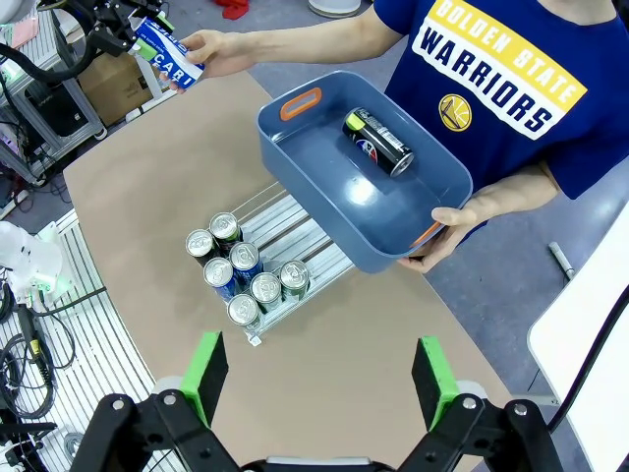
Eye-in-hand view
**Question:** If the robot picked up the blue can @ x=219, y=277, which way would it have to carry it in the image to reach the black can @ x=371, y=137, down or up?
A) up
B) down
**Answer:** A) up

**Question:** To reach the black can @ x=371, y=137, does the blue can @ x=219, y=277 need to go left or right, judging by the image?
A) left
B) right
**Answer:** B) right

**Question:** If you use the blue can @ x=219, y=277 as a reference, is the blue-grey bin @ x=374, y=213 on the left or the right in the photo?
A) right
B) left
**Answer:** A) right

**Question:** If the robot picked up the black can @ x=371, y=137 and carried it over to the blue-grey bin @ x=374, y=213, would it move up or down in the image?
A) down
B) up
**Answer:** A) down

